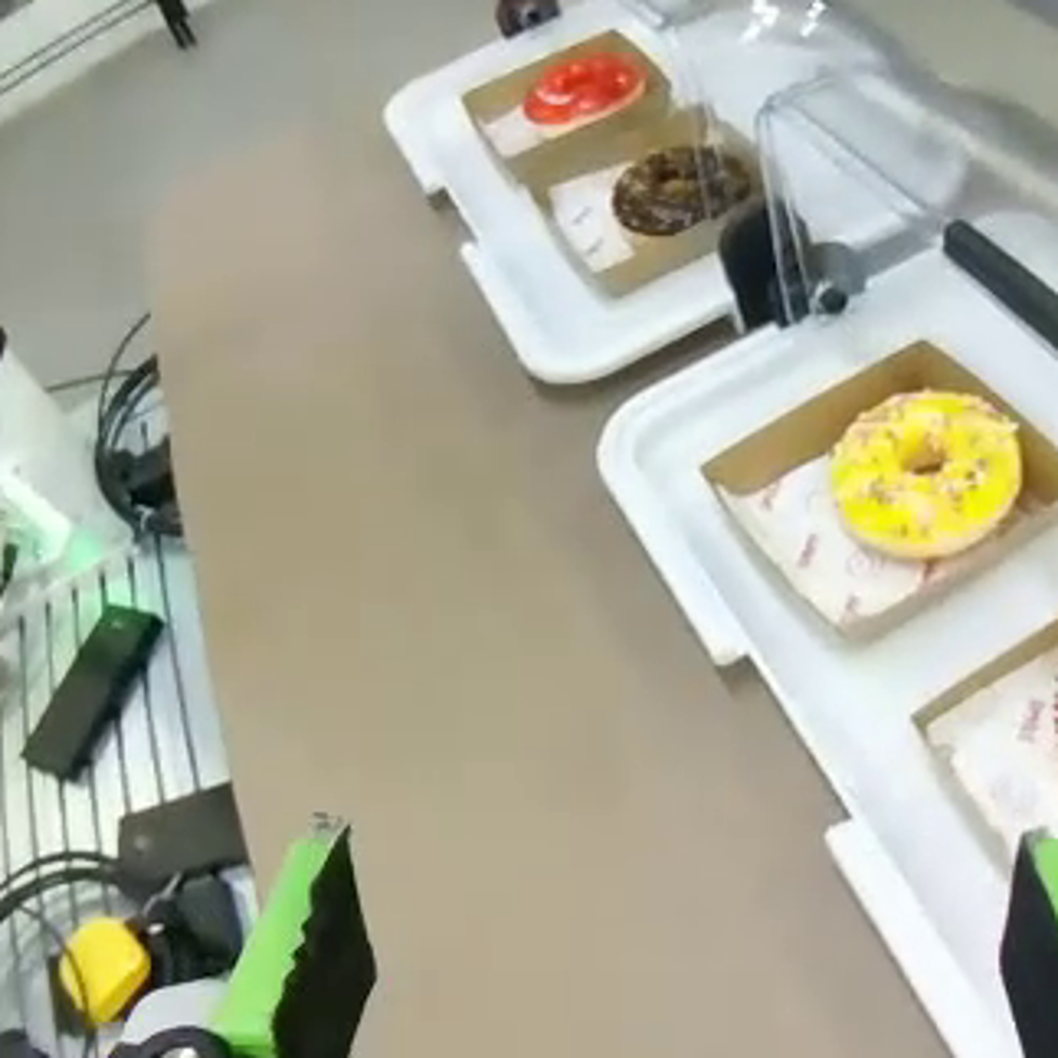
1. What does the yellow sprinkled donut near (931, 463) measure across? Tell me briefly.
Approximately 90 millimetres.
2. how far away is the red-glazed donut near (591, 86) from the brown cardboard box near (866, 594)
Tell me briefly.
Around 494 millimetres.
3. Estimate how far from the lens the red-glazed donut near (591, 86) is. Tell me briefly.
Depth: 857 millimetres.
